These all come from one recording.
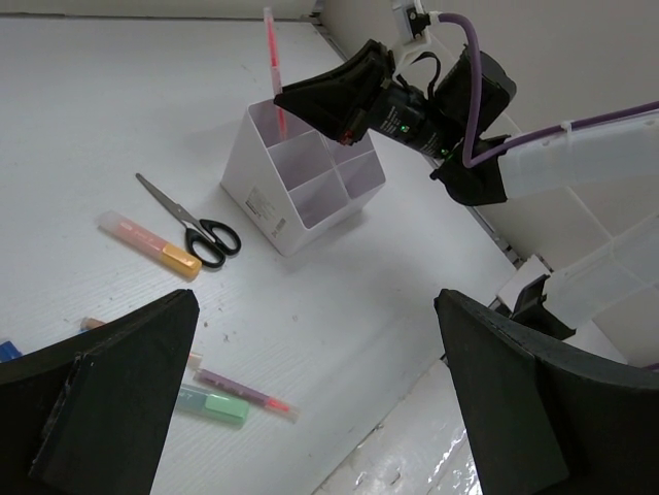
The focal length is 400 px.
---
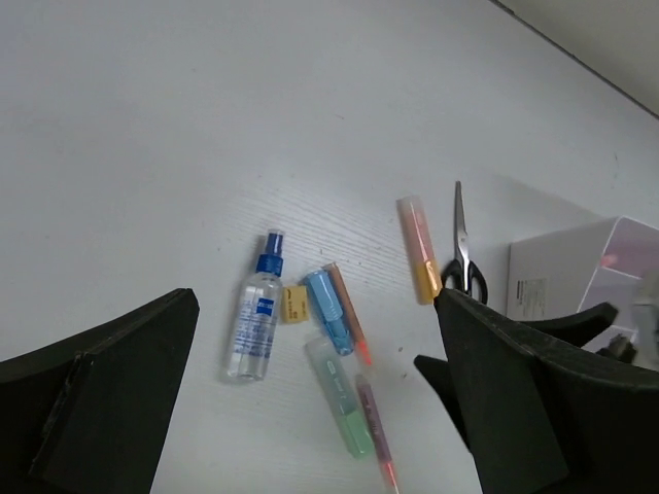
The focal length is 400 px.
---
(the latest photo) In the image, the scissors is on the right.
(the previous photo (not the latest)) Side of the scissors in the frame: left.
